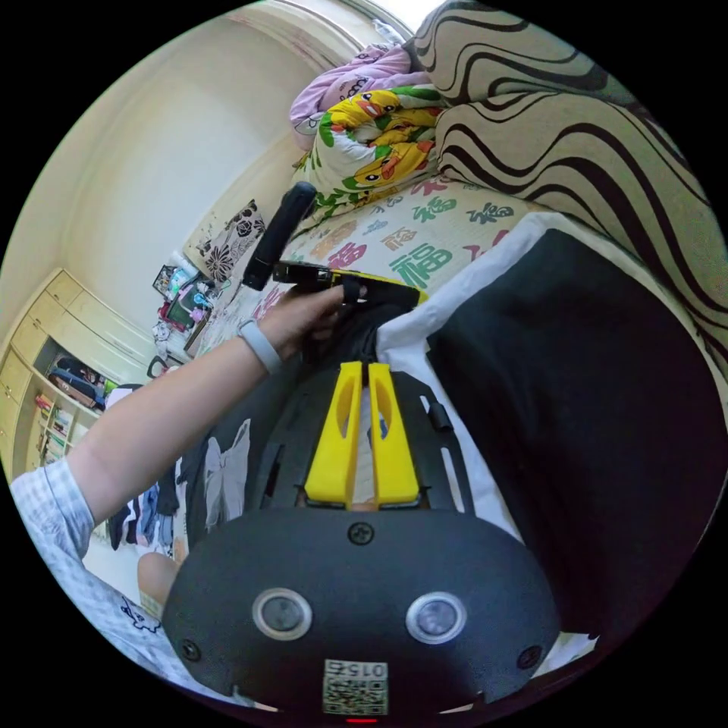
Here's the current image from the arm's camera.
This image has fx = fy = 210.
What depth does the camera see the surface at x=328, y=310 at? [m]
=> 0.220 m
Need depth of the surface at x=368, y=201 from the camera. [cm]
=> 61.2 cm
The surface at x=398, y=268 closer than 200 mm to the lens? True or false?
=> false
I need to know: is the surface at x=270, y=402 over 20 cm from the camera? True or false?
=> true
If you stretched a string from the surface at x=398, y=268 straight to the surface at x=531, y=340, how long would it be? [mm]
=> 265 mm
